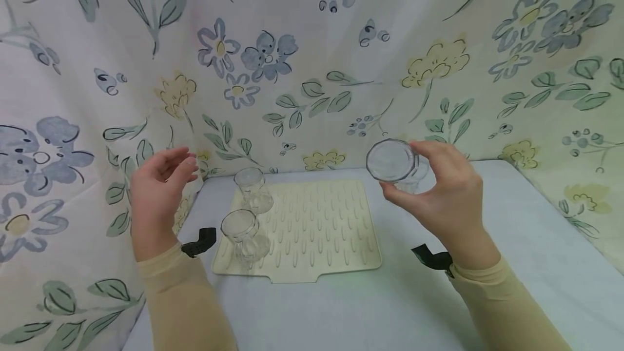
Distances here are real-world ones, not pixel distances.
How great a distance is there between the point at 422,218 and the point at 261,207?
445 mm

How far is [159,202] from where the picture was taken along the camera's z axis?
335 millimetres

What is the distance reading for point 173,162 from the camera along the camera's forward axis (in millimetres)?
405

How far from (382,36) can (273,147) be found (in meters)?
0.408

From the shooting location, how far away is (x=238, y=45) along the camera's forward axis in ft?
1.429

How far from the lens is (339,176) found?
2.437ft

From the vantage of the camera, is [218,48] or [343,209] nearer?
[218,48]

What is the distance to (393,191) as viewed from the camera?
0.339m

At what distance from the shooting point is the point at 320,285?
0.494 metres

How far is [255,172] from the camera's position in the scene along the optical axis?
1.919ft

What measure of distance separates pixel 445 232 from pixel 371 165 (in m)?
0.144

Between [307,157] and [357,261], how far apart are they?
36.5 cm

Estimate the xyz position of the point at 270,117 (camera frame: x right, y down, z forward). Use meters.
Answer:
(-0.110, -0.169, 0.599)

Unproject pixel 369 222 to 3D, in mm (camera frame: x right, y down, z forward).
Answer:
(149, 137, 598)

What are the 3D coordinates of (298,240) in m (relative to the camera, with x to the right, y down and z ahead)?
(-0.035, 0.183, 0.578)

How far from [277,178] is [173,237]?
0.416m

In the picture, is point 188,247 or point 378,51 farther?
point 378,51

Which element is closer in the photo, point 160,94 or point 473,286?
point 473,286

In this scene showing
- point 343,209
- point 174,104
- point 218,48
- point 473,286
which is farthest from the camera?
point 343,209

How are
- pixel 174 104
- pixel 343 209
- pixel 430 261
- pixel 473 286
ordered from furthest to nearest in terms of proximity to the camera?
pixel 343 209, pixel 174 104, pixel 430 261, pixel 473 286

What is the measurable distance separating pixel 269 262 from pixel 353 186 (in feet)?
1.102

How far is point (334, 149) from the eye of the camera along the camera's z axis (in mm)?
688

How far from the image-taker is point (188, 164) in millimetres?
363
